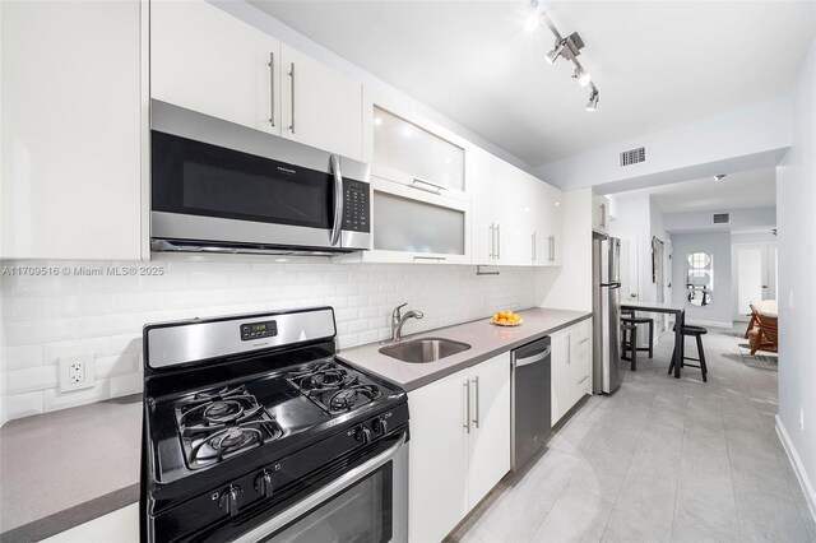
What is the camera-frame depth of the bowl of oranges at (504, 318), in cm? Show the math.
Edges: (490, 319), (522, 319)
True size across the view: about 26.3 cm
Apparent size = 522 - 490 = 32 px
Focal length: about 310 px
Depth = focal length * true size / apparent size = 310 * 26.3 / 32 = 254.8 cm
